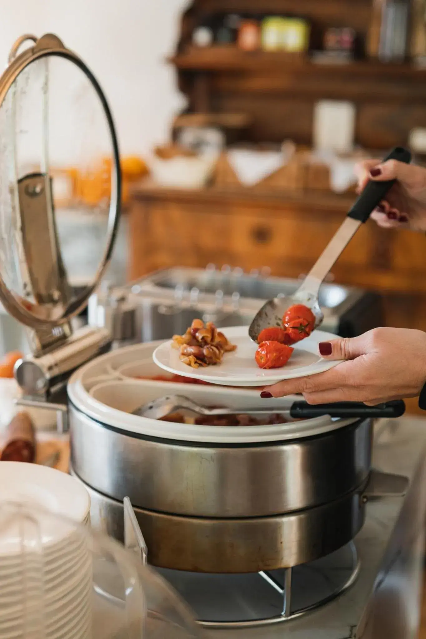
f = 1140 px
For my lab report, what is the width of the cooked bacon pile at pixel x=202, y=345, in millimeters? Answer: 76mm
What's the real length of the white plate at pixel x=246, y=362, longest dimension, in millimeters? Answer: 214mm
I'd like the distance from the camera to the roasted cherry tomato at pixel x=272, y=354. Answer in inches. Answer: 52.0in
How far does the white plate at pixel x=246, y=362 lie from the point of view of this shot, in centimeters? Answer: 135.7cm
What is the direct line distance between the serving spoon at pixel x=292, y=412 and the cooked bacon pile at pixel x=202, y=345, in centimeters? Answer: 14.1cm
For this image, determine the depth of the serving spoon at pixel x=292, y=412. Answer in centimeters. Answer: 129.8cm
